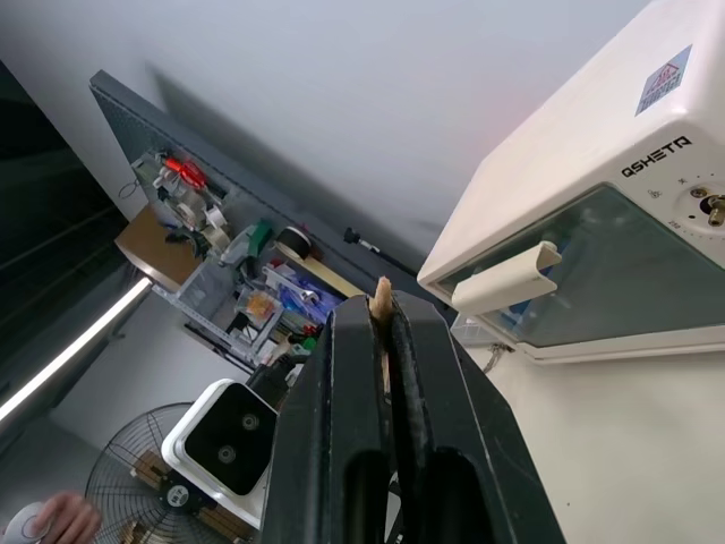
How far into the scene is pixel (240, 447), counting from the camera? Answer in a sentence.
The distance from the camera to pixel (240, 447) is 0.208 metres.
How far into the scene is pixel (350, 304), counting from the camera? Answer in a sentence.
The distance from the camera to pixel (350, 304) is 0.087 metres.
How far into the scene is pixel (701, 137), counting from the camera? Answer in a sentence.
The distance from the camera to pixel (701, 137) is 0.204 metres.
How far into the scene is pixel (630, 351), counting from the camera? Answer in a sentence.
The distance from the camera to pixel (630, 351) is 0.380 metres.
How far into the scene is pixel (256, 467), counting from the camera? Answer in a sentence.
The distance from the camera to pixel (256, 467) is 0.210 metres.
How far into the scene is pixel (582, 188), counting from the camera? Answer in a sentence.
The distance from the camera to pixel (582, 188) is 0.263 metres.
